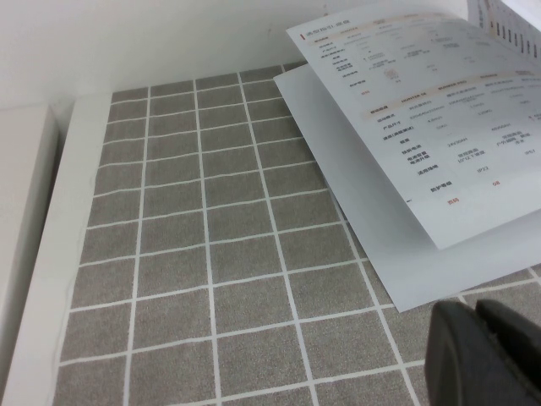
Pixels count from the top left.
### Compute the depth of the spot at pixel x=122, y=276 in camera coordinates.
Roughly 36.9 cm

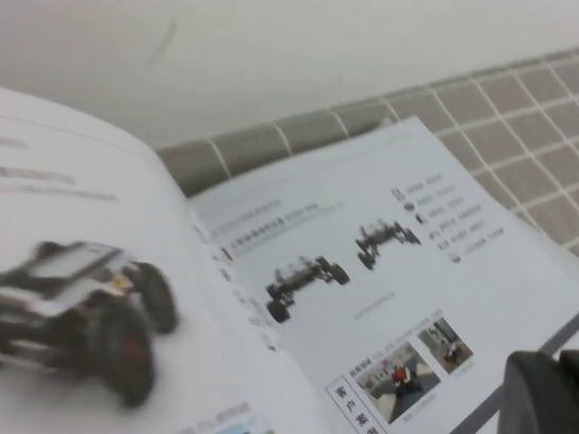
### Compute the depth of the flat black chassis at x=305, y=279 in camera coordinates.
Roughly 42.7 cm

